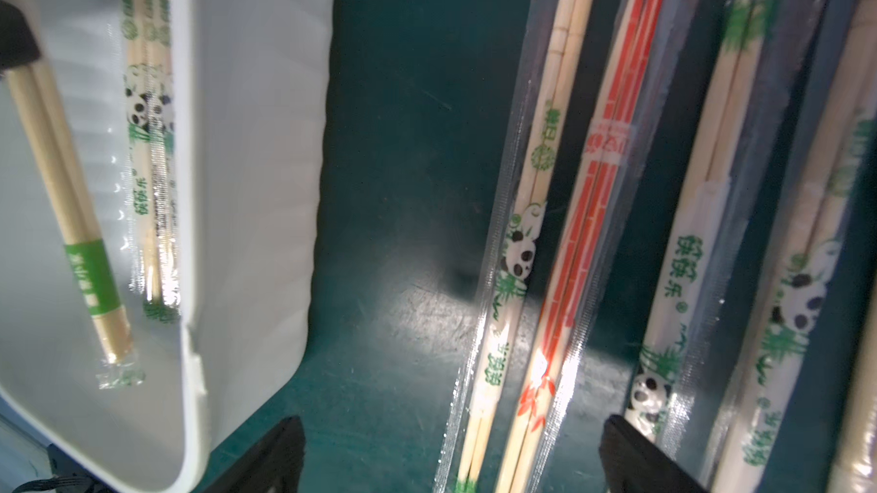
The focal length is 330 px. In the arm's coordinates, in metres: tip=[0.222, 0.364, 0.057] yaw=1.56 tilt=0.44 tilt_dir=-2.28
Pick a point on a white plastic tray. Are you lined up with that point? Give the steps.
White plastic tray: pixel (252, 31)
Going straight down, the gripper lands at: (482, 372)
Offset right in the picture ≈ -0.055 m
Offset up in the picture ≈ 0.107 m
Picture right, in the arm's axes = (cos(yaw), sin(yaw)) = (cos(1.56), sin(1.56)) = (0.011, 1.000)
Picture up, in the arm's axes = (-sin(yaw), cos(yaw)) = (-1.000, 0.011)
Move = offset right × picture right + offset up × picture up = -0.055 × (0.011, 1.000) + 0.107 × (-1.000, 0.011) = (-0.108, -0.054) m
Goal = tip + move = (0.222, 0.364) + (-0.108, -0.054) = (0.114, 0.310) m
Distance to move = √((-0.108)² + (-0.054)²) = 0.121 m
Lined up (within 0.02 m)? 0.121 ≥ 0.02, so no
